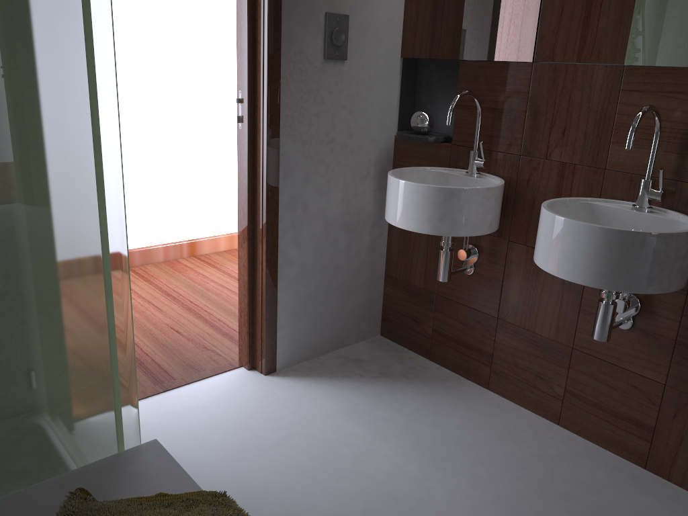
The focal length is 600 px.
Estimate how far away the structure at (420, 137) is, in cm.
246.7
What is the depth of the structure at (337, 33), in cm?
223.3
